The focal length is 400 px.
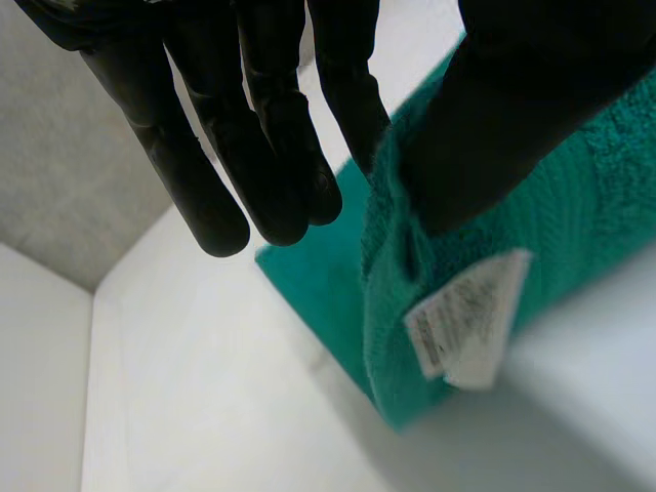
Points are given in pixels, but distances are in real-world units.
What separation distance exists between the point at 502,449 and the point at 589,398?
0.148ft

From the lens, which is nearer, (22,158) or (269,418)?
(269,418)

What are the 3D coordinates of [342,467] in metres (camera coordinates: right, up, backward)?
(0.008, -0.122, -0.224)

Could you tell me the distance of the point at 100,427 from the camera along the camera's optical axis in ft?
1.38

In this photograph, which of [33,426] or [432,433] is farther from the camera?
[33,426]

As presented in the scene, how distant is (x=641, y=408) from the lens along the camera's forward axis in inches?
6.57

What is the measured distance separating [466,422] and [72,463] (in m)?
0.40

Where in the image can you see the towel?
[574,205]

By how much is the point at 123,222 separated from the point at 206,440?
0.54m

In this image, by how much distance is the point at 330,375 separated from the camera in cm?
26.7

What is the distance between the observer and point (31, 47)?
1.909ft

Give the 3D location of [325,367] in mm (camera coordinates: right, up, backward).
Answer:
(-2, -80, -274)

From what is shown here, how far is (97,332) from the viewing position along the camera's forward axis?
0.59m

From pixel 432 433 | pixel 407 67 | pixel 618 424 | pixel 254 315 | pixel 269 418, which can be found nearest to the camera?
pixel 618 424

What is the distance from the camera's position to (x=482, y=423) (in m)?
0.20

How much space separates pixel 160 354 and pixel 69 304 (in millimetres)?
309

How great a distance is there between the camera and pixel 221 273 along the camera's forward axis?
1.481 ft

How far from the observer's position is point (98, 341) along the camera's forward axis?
0.57m
